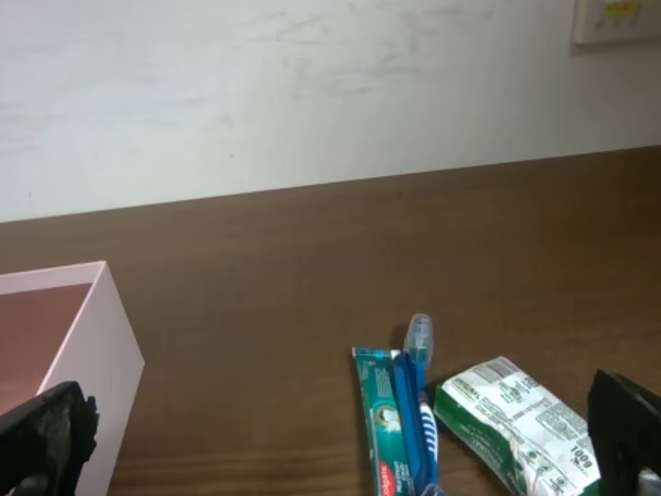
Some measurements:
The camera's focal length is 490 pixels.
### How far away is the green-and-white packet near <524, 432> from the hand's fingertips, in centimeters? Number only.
19.5

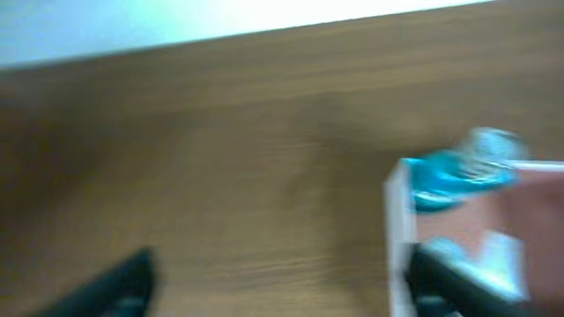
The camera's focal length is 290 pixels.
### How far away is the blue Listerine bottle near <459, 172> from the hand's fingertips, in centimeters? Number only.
19.5

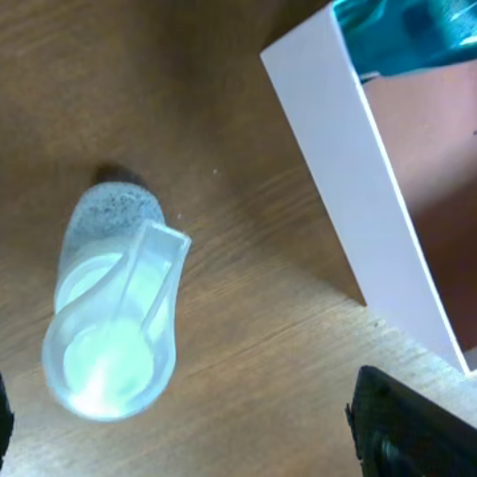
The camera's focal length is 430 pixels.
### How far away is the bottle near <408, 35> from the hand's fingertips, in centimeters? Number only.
13.9

